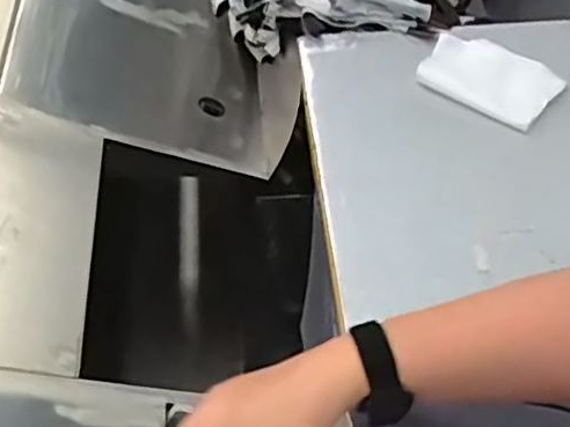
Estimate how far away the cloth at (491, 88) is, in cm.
89.5
